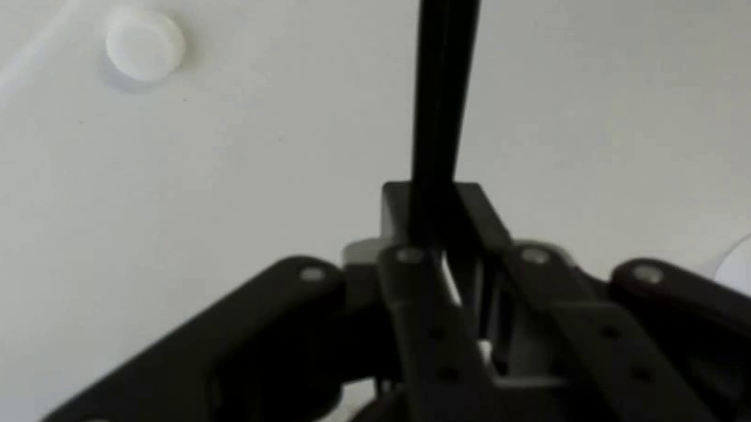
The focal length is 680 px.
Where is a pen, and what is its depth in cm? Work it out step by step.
Location: (446, 32)
Edges: (417, 58), (470, 63)
Apparent size = √((470 − 417)² + (63 − 58)²) = 53 px
Actual size ≈ 1.1 cm
Distance = focal length × actual size ÷ apparent size = 680 × 1.1 ÷ 53 = 14.1 cm
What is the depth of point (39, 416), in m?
0.42
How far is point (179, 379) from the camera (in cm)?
9.4
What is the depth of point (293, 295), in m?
0.11
